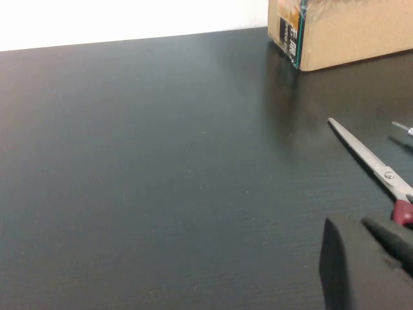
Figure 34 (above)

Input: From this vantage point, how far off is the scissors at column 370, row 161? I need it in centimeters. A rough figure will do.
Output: 33
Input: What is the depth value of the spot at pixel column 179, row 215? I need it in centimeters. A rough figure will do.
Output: 31
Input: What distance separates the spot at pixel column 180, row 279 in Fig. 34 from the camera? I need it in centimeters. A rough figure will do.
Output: 26
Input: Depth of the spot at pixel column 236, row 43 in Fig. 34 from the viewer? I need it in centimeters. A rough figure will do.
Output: 54
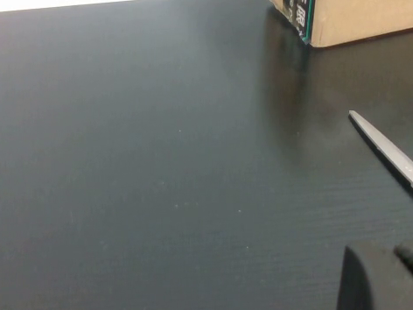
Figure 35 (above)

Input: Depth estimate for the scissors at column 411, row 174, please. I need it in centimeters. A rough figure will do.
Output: 34
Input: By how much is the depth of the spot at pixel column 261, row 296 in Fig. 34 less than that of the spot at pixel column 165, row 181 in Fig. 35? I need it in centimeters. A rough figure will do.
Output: 9
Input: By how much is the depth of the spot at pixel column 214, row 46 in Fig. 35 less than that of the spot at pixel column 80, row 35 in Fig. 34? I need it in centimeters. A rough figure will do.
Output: 8
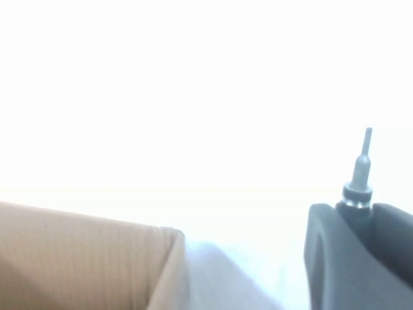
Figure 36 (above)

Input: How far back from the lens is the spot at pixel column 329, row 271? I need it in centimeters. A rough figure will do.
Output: 7
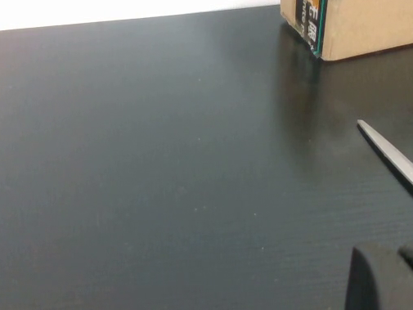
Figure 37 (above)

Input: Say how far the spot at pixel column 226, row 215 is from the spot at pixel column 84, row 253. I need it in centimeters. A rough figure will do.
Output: 9
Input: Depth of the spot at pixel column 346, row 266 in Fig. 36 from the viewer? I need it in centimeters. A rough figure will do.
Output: 8
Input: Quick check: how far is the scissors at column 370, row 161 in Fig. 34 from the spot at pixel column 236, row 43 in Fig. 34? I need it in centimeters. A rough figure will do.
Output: 28
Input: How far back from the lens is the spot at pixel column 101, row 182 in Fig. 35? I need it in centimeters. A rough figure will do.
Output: 35
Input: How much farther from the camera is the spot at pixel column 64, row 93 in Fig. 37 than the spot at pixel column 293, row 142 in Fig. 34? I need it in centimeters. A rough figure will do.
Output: 9
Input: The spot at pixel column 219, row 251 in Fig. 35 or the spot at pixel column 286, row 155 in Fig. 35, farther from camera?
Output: spot at pixel column 286, row 155 in Fig. 35
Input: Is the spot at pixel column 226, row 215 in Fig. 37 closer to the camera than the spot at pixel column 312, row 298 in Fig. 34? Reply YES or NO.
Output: NO
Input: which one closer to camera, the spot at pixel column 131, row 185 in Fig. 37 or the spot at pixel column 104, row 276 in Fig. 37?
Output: spot at pixel column 104, row 276 in Fig. 37
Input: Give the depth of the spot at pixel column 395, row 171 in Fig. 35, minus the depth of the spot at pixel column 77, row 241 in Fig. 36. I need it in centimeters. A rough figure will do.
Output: 6
